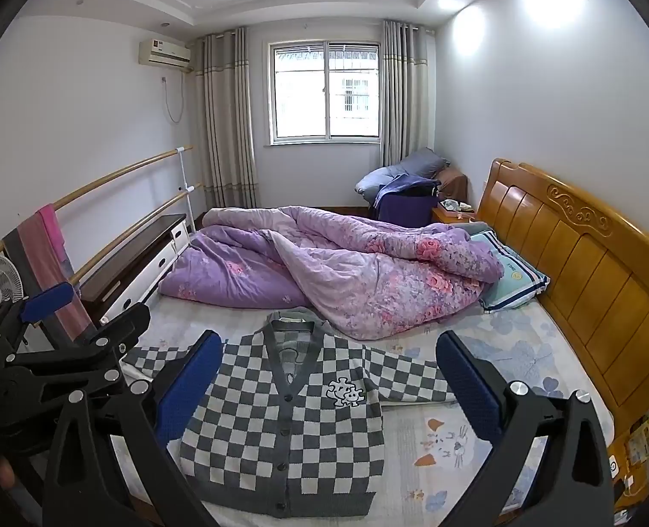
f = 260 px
deeper of the point at column 436, row 413 and the point at column 335, row 167:
the point at column 335, row 167
deeper of the point at column 222, row 55 and the point at column 374, row 266:
the point at column 222, row 55
deeper of the point at column 270, row 392 and the point at column 490, row 344:
the point at column 490, row 344
the point at column 126, row 366 camera distance:
29.5 inches
distance between the point at column 490, row 344 and the point at column 126, row 366:
56.1 inches
true distance the point at column 374, row 266 to the point at column 270, row 392:
26.0 inches
